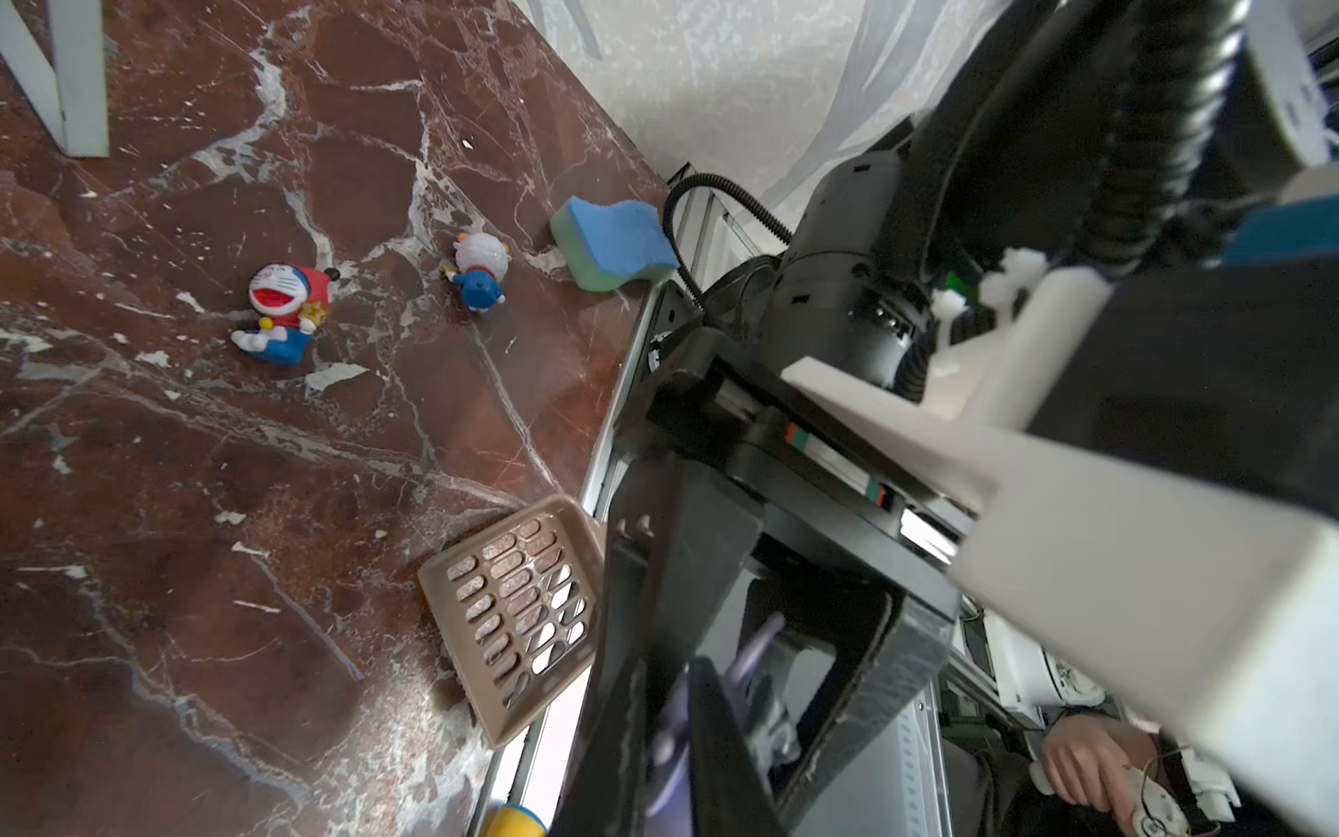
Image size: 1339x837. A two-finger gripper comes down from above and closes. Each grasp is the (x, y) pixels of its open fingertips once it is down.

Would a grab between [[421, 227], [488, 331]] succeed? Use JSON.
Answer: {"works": false, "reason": "slips"}

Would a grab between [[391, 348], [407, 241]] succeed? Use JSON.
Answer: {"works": false, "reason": "misses"}

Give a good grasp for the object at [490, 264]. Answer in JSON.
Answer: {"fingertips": [[434, 257], [514, 292]]}

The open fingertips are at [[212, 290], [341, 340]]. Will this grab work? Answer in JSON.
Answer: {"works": true}

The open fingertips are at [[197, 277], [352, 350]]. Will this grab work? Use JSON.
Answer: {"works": true}

